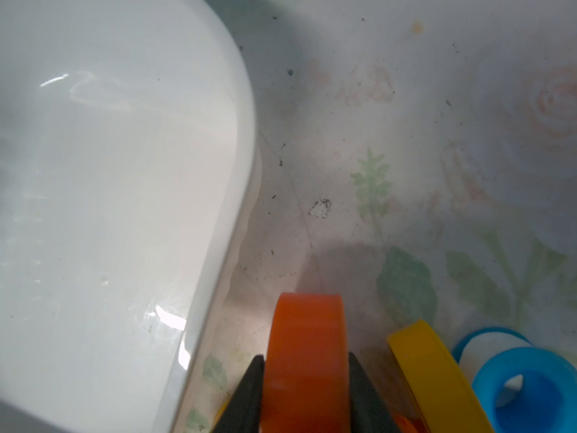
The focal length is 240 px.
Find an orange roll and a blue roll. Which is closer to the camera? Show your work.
Orange roll: pixel (304, 337), depth ≈ 8.2 cm
Blue roll: pixel (532, 389), depth ≈ 12.9 cm
Depths: 8.2 < 12.9
Closer: orange roll
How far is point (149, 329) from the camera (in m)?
0.14
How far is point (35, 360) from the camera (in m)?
0.14
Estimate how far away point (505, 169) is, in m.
0.14
